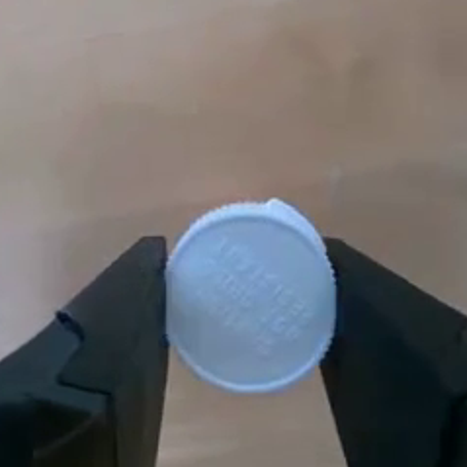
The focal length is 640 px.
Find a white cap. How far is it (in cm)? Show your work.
Position in the image: (247, 297)
Edges: (252, 202), (252, 391)
Apparent size = 391 − 202 = 189 px
Real size ≈ 2.7 cm
Depth = focal length × real size / apparent size = 640 × 2.7 / 189 = 9.1 cm
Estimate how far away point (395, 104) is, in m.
0.151
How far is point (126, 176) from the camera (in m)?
0.154
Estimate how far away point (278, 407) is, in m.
0.152
